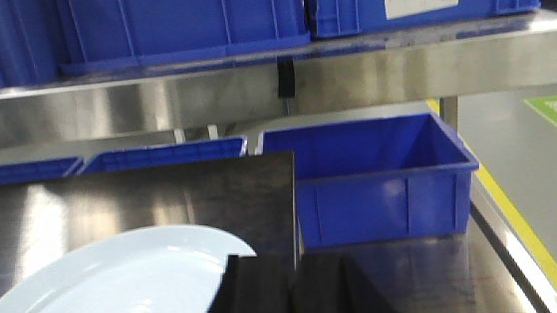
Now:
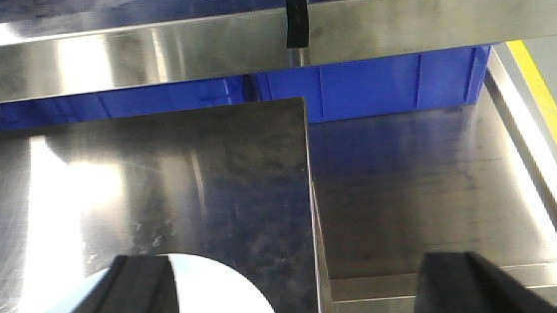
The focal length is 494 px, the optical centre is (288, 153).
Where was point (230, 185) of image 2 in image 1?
[224, 200]
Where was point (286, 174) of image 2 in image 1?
[274, 192]
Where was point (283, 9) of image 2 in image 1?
[274, 64]
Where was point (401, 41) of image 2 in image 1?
[369, 93]
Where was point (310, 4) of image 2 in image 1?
[295, 61]
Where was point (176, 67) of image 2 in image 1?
[188, 113]
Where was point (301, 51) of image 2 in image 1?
[289, 101]
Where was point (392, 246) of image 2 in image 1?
out of view
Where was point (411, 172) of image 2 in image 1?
[406, 290]
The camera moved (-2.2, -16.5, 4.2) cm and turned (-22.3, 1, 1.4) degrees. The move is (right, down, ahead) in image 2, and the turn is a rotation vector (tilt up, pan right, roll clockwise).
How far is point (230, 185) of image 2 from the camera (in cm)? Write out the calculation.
In image 1: (224, 200)
Lens distortion: small
With the camera's turn undone = (224, 200) rotated by (22.3, -1, -1.4) degrees = (211, 5)
Shift in y = 5 - 185 = -180 px
Pixels from centre = 5 - 153 = -148 px
Depth = (focal length × move down - pixels from centre × move ahead) / shift = (494 × (-16.5) - (-148) × 4.2) / (-180) = (-8151 - (-621.6)) / (-180) = -7529.4 / (-180) = 41.8 cm
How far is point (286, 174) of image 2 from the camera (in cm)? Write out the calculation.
In image 1: (274, 192)
Lens distortion: small
With the camera's turn undone = (274, 192) rotated by (22.3, -1, -1.4) degrees = (263, -5)
Shift in y = -5 - 174 = -179 px
Pixels from centre = -5 - 153 = -158 px
Depth = (focal length × move down - pixels from centre × move ahead) / shift = (494 × (-16.5) - (-158) × 4.2) / (-179) = (-8151 - (-663.6)) / (-179) = -7487.4 / (-179) = 41.8 cm
